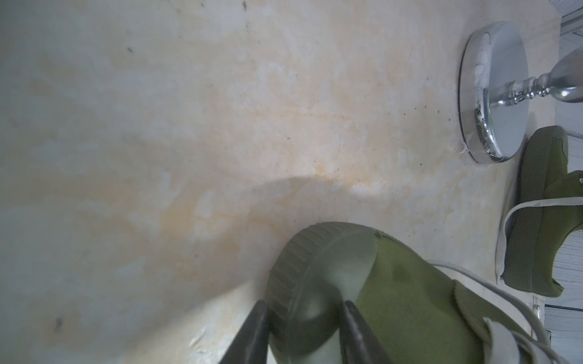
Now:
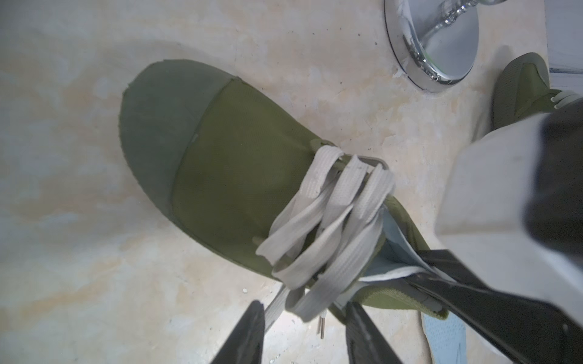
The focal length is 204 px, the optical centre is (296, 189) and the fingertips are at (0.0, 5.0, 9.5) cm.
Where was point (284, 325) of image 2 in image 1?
out of view
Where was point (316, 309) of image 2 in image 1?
out of view
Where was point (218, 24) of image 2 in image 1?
[327, 111]
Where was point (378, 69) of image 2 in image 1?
[448, 146]
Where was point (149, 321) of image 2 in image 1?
out of view
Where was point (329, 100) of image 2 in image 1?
[410, 184]
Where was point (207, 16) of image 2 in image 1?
[318, 103]
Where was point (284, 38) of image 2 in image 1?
[381, 121]
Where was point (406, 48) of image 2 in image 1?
[475, 127]
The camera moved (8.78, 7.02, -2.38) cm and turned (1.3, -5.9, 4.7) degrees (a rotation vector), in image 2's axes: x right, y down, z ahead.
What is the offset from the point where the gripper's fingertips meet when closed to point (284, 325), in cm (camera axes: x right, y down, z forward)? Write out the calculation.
In image 1: out of view, so can't triangulate
Depth ≈ 17.3 cm
Right of the camera ≈ -1.0 cm
Down from the camera ≈ 10.8 cm
Offset = (right, down, depth) - fingertips = (-1.0, 10.8, 17.3) - (0.0, 5.0, 9.5) = (-1.0, 5.8, 7.8) cm
Would closing now pinch that exact spot? no
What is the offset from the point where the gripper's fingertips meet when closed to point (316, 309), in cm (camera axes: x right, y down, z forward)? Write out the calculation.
In image 1: out of view, so can't triangulate
Depth ≈ 8.8 cm
Right of the camera ≈ 0.9 cm
Down from the camera ≈ 4.9 cm
Offset = (right, down, depth) - fingertips = (0.9, 4.9, 8.8) - (0.0, 5.0, 9.5) = (0.9, -0.1, -0.7) cm
Would closing now pinch that exact spot? yes
